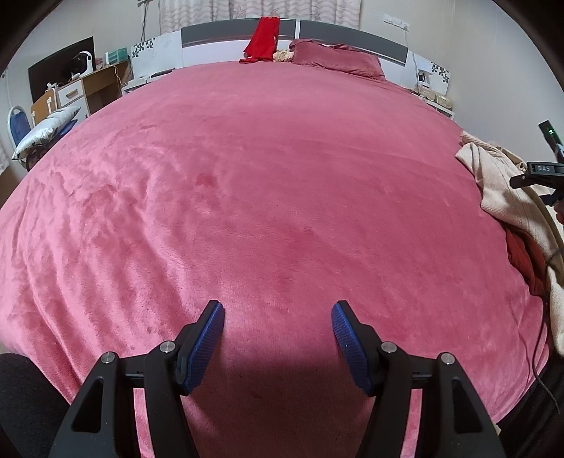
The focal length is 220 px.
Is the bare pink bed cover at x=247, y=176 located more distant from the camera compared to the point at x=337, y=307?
Yep
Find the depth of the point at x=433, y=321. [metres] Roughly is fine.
0.11 m
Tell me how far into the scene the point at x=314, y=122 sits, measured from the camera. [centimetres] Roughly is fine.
28 cm
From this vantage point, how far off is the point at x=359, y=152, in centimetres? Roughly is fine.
23 cm
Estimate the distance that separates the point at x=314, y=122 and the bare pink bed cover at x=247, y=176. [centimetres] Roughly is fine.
18 cm
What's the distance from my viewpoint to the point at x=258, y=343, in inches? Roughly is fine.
4 in
